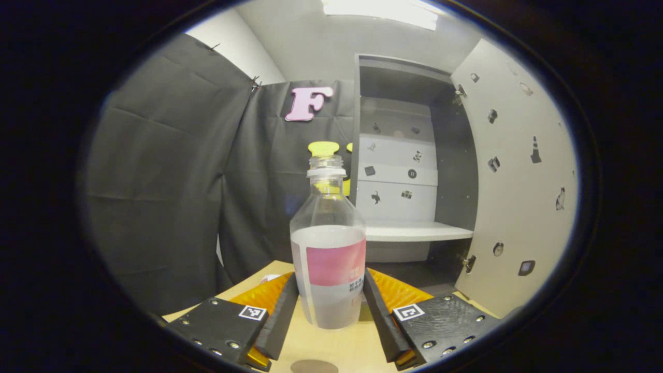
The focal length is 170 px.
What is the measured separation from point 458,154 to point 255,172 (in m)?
1.037

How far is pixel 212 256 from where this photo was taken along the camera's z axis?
2.471 feet

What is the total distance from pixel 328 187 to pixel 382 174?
588mm

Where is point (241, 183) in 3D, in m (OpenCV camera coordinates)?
(-0.552, -0.039, 0.924)

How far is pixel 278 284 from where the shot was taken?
11.1cm

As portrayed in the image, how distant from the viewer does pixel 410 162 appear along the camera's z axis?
0.652 m

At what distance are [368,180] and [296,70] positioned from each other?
2.762 metres

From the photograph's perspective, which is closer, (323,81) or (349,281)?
(349,281)

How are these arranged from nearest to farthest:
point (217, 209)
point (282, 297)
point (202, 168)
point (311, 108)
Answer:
point (282, 297) < point (202, 168) < point (217, 209) < point (311, 108)

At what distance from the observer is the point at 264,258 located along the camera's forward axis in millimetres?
900

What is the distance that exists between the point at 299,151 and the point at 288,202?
0.348 meters

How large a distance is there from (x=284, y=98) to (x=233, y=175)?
72.2 centimetres

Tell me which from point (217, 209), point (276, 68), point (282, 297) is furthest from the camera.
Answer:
point (276, 68)

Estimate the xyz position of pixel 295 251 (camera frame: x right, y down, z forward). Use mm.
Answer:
(-25, 53, 112)

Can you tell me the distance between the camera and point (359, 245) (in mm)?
110

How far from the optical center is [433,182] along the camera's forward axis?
0.627m

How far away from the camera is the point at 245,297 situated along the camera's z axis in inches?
3.19

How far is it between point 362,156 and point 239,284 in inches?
32.39

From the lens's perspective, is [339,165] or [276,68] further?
[276,68]

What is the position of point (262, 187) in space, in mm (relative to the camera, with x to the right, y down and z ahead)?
(-396, -5, 921)

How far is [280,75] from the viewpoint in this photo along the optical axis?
81.27 inches

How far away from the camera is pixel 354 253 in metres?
0.106

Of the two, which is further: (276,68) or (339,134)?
(276,68)
